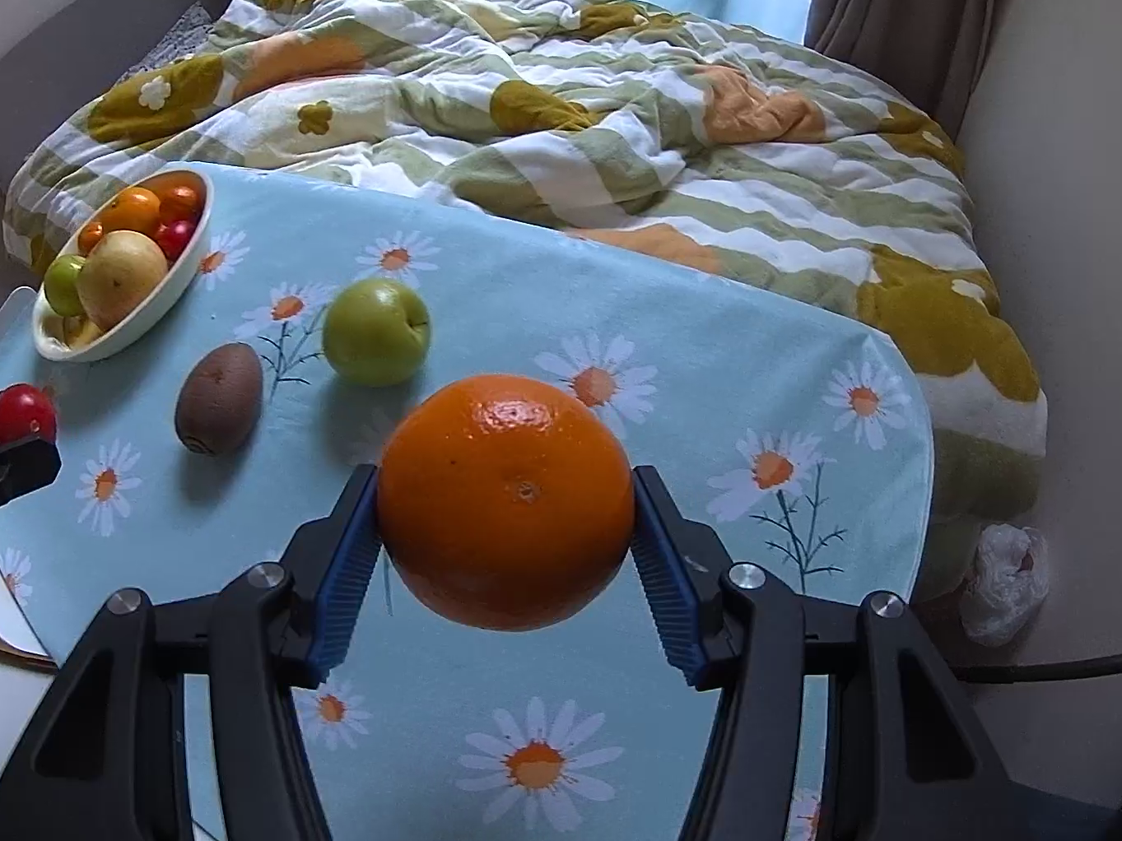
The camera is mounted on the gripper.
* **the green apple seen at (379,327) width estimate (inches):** 2.1
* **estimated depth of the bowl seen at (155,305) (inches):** 11.1
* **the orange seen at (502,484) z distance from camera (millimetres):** 92
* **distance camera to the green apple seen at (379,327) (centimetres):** 22.7
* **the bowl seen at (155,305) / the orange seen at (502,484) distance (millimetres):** 304
